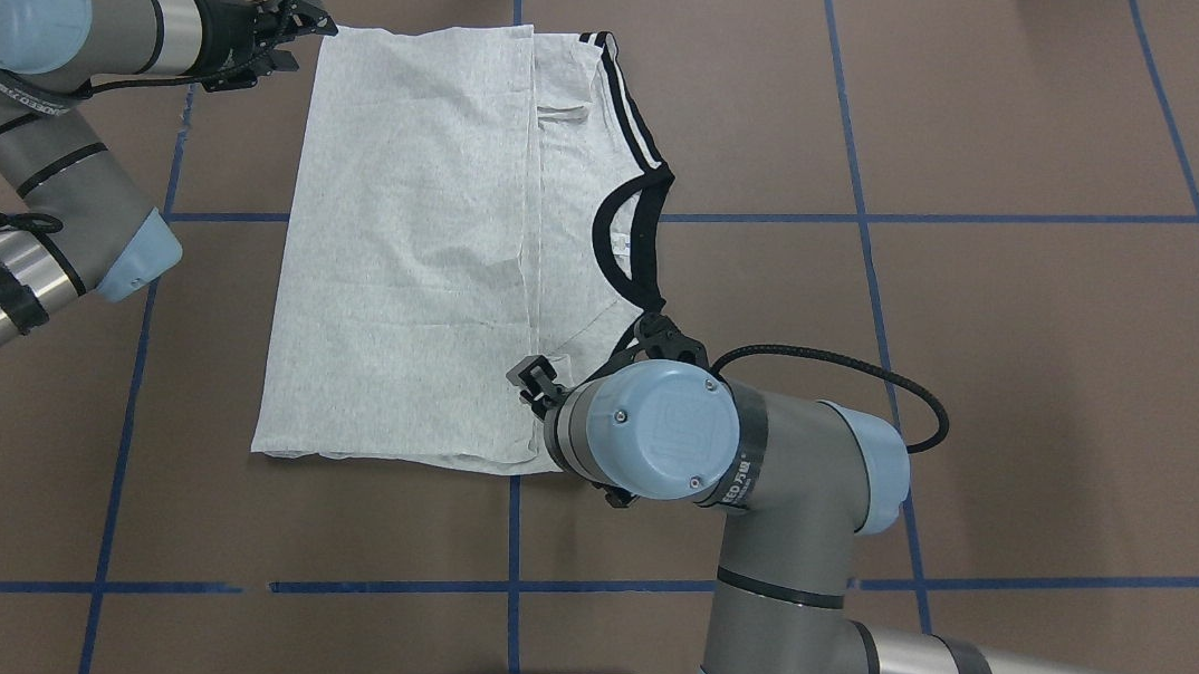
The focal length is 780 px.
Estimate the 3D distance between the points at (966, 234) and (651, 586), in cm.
53.9
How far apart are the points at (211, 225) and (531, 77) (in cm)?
41.6
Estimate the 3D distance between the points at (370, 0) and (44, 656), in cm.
81.7
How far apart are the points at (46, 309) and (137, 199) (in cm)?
10.9
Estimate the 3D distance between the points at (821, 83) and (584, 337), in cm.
45.4
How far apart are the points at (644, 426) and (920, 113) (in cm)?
74.1
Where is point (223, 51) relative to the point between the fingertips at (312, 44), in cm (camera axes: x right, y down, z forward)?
-3.1, 5.8, -15.1
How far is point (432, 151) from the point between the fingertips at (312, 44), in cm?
18.3
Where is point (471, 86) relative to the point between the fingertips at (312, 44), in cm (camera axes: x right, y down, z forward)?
15.4, 0.5, 13.4
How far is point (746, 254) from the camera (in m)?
0.888
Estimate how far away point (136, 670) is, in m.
0.728
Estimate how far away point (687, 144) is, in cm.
93.5
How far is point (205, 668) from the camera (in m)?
0.731
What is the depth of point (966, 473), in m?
0.802
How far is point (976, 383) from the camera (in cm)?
83.4
